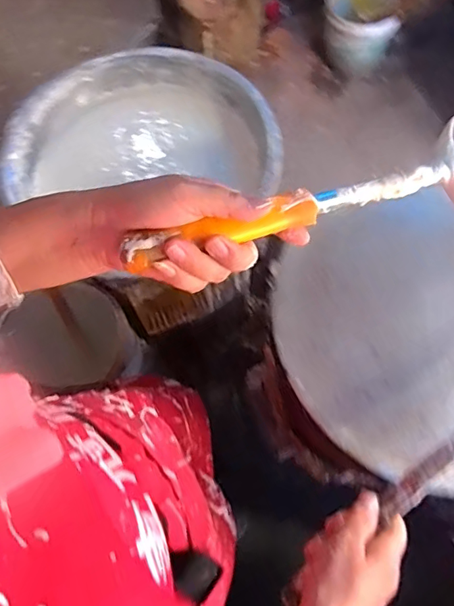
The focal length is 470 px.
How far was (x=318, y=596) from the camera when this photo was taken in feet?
1.345

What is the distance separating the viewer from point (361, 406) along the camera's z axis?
1.774ft

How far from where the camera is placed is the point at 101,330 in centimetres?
101.4

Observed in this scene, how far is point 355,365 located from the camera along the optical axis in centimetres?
54.7

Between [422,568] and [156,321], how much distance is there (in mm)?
936

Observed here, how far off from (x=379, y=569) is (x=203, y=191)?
33.7 centimetres

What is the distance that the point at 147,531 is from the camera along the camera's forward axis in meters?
0.363

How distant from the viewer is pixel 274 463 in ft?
4.376

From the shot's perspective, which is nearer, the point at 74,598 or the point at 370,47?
the point at 74,598

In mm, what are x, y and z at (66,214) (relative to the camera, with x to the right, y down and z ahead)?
(-109, -63, 323)

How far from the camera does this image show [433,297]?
1.842 feet

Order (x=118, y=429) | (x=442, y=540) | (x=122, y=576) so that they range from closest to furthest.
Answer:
1. (x=122, y=576)
2. (x=118, y=429)
3. (x=442, y=540)

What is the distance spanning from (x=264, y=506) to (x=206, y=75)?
3.450 ft

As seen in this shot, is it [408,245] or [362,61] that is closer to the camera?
[408,245]

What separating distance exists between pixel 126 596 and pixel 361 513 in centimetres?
23.7

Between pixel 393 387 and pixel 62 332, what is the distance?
0.704 meters

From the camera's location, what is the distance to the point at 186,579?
421 millimetres

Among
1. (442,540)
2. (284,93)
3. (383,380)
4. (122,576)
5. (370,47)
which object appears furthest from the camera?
(284,93)

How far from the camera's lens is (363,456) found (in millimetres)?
536

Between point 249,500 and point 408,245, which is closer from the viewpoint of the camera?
point 408,245

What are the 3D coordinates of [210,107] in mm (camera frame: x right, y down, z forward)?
(-36, -425, 958)

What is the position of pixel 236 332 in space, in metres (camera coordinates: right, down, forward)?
(0.033, 0.072, 1.460)

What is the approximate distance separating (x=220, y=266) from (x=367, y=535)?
273 millimetres
